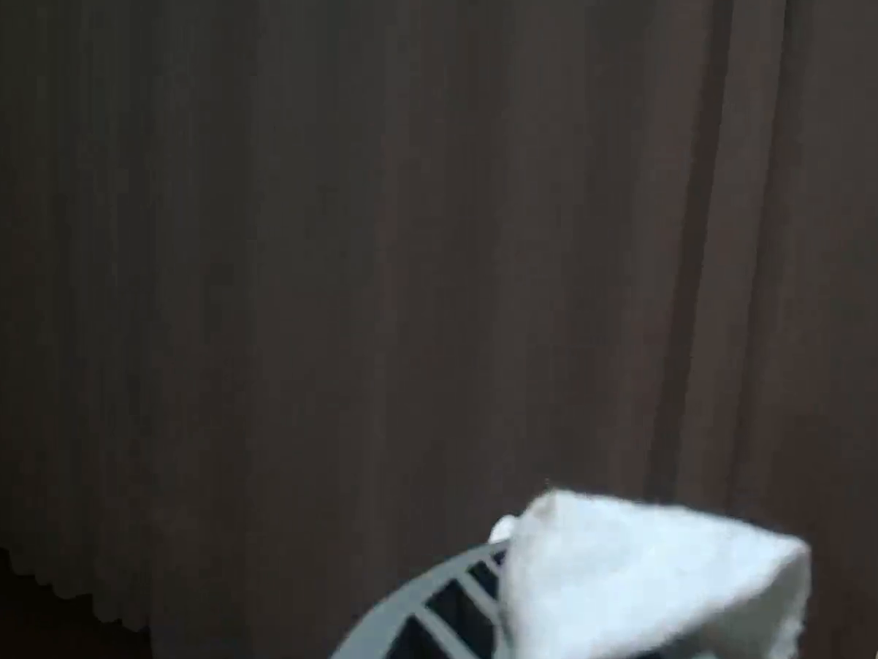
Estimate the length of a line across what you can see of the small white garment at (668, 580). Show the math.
Actual span ≈ 4.4 cm
Endpoints: (503, 603), (810, 561)
Span in the image = sqrt((810 - 503)^2 + (603 - 561)^2) = 310 px
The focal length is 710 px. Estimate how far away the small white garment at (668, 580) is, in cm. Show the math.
Distance from the camera = focal length * actual span / span in the image = 710 * 4.4 / 310 = 10.1 cm
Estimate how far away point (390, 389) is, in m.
1.067
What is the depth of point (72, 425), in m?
1.394
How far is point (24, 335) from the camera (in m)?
1.395
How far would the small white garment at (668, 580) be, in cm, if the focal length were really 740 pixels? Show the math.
Distance from the camera = focal length * actual span / span in the image = 740 * 4.4 / 310 = 10.5 cm
